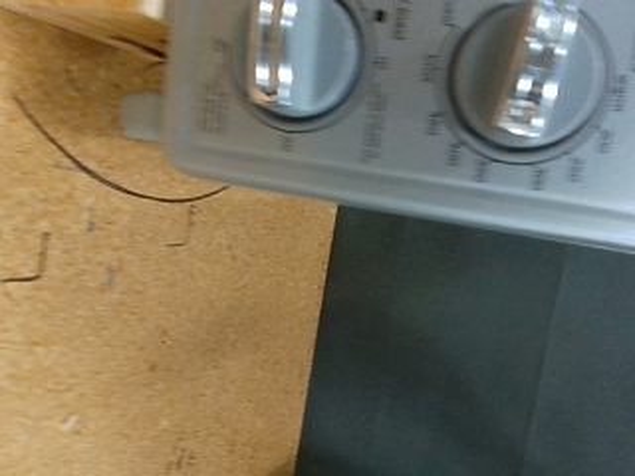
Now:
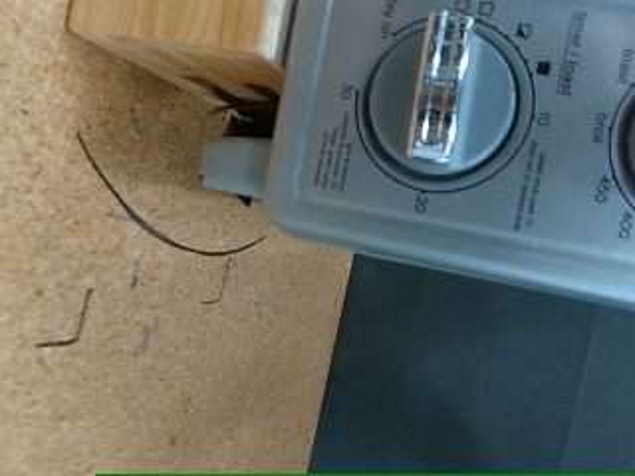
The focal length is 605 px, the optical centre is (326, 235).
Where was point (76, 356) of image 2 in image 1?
[41, 290]
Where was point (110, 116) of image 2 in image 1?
[45, 77]
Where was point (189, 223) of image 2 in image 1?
[143, 172]
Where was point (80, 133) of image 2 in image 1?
[16, 94]
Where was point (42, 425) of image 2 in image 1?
[17, 349]
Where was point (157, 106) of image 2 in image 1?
[93, 65]
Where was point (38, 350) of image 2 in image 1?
[3, 284]
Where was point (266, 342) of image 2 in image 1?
[244, 281]
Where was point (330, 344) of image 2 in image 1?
[319, 285]
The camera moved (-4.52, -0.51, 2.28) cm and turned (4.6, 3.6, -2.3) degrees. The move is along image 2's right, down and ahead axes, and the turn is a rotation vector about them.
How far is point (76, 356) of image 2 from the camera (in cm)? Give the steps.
Same point in image 1: (41, 290)
Lens distortion: small
Corrected for the turn = (41, 290) rotated by (-4.6, -3.6, 2.3) degrees = (-13, 329)
Shift in x = -13 - 76 = -89 px
Pixels from centre = -13 - 326 = -339 px
Depth = (focal length × move right - pixels from centre × move ahead) / shift = (605 × (-4.52) - (-339) × 2.28) / (-89) = (-2734.6 - (-772.92)) / (-89) = -1961.68 / (-89) = 22.0 cm
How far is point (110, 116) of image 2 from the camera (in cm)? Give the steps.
Same point in image 1: (45, 77)
Lens distortion: small
Corrected for the turn = (45, 77) rotated by (-4.6, -3.6, 2.3) degrees = (9, 112)
Shift in x = 9 - 110 = -101 px
Pixels from centre = 9 - 326 = -317 px
Depth = (focal length × move right - pixels from centre × move ahead) / shift = (605 × (-4.52) - (-317) × 2.28) / (-101) = (-2734.6 - (-722.76)) / (-101) = -2011.84 / (-101) = 19.9 cm
